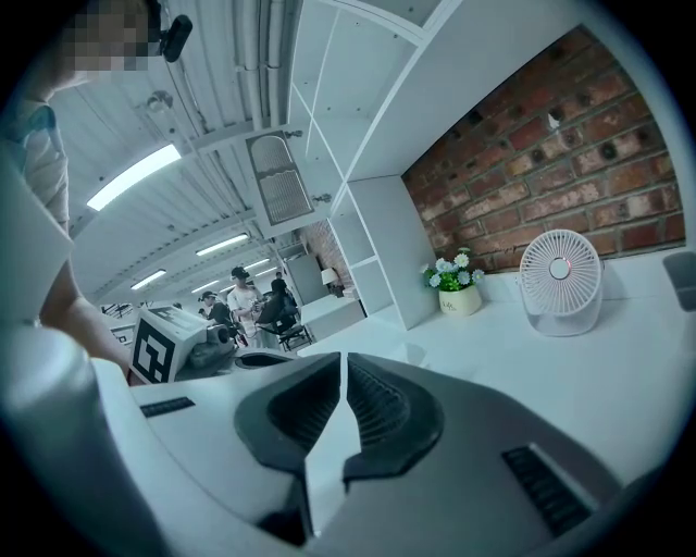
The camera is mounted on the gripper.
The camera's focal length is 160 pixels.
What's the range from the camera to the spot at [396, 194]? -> Depth: 526 mm.
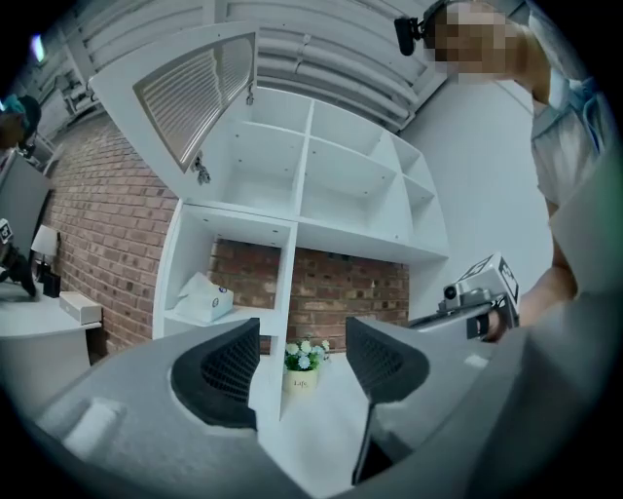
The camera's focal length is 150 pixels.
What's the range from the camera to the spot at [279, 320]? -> Depth: 290 mm.
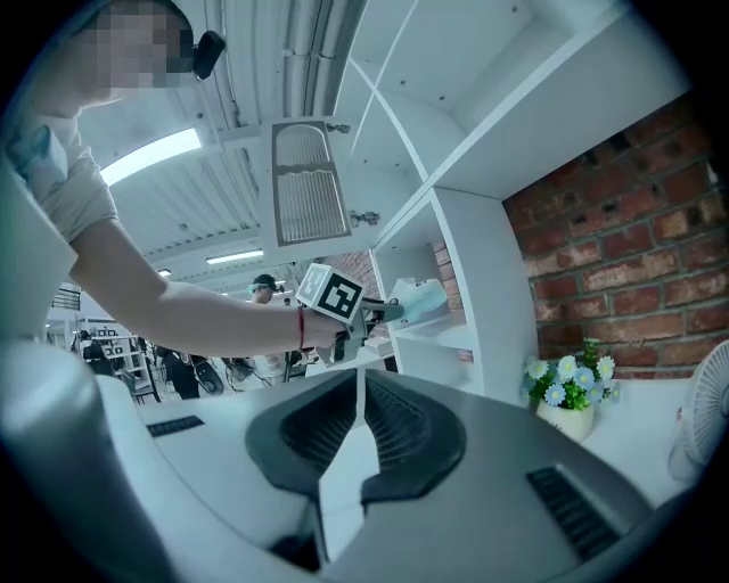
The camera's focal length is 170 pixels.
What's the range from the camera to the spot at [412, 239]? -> Depth: 443 mm.
